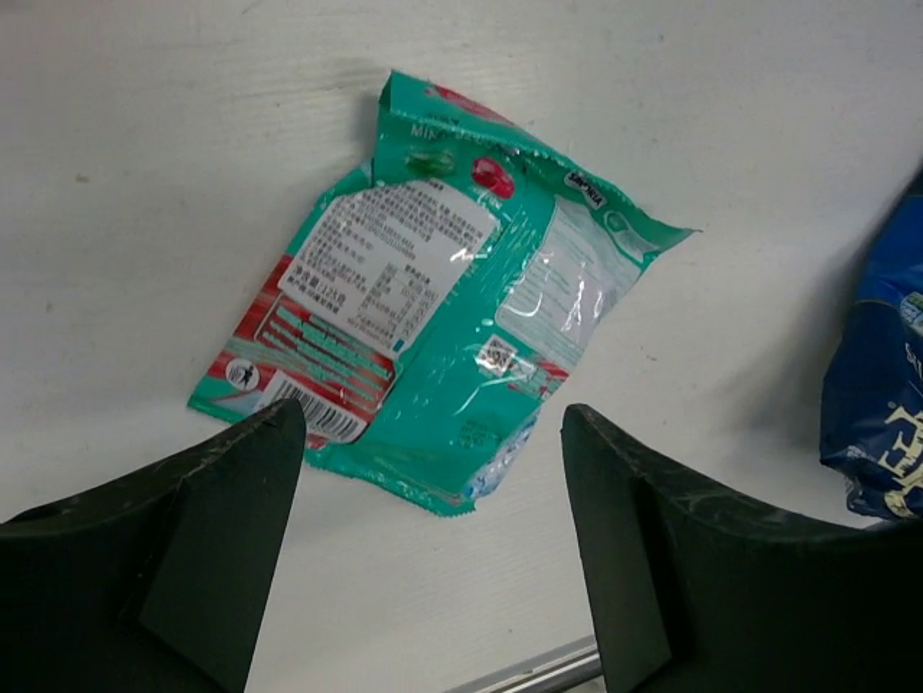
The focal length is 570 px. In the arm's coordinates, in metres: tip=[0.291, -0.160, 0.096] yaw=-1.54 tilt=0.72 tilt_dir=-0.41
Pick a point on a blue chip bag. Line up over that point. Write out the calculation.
Blue chip bag: at (873, 383)
Spot straight below the gripper: (382, 364)
Offset right in the picture: about 0.223 m
Offset up in the picture: about -0.025 m
Picture right, in the arm's axes = (cos(yaw), sin(yaw)) = (cos(-1.54), sin(-1.54)) = (0.031, -1.000)
Picture up, in the arm's axes = (-sin(yaw), cos(yaw)) = (1.000, 0.031)
Move = offset right * picture right + offset up * picture up = 0.223 * (0.031, -1.000) + (-0.025) * (1.000, 0.031) = (-0.018, -0.224) m
Goal = tip + move = (0.291, -0.160) + (-0.018, -0.224) = (0.273, -0.384) m
Length of the move = sqrt((-0.018)^2 + (-0.224)^2) = 0.225 m
Already lined up (within 0.02 m)? 0.225 >= 0.02, so no
